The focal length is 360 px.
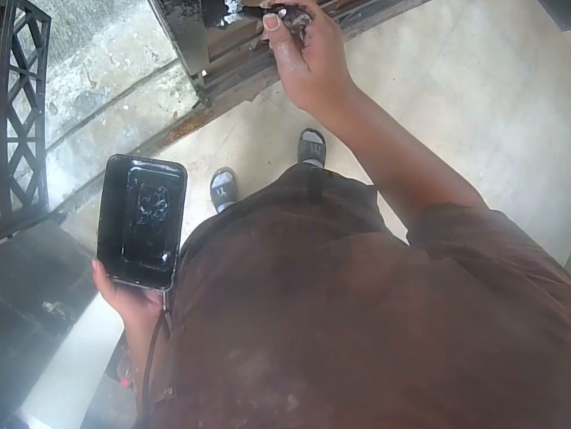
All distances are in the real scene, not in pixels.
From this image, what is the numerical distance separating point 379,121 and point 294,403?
27.9 cm

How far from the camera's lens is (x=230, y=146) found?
1.45m

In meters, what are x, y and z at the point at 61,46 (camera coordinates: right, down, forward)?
(-1.115, -0.813, 1.360)

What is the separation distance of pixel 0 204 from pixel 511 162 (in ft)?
8.07

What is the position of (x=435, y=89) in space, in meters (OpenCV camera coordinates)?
(0.753, -0.604, 1.570)

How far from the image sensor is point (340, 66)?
1.057ft

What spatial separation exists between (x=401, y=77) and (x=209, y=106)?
90.2 cm

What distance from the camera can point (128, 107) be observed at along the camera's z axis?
137.1 cm

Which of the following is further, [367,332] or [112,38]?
[112,38]

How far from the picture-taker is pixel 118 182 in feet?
1.46

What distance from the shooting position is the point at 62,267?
1.11 metres

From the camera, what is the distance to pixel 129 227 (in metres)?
0.47

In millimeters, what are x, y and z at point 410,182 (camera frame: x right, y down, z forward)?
(136, -33, 369)

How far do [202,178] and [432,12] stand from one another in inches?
55.17

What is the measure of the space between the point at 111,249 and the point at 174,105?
42.50 inches

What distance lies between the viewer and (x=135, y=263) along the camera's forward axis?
0.49 m

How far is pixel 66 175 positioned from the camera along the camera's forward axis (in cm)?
136.8

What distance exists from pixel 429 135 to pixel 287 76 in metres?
1.50

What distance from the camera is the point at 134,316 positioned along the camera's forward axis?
456mm
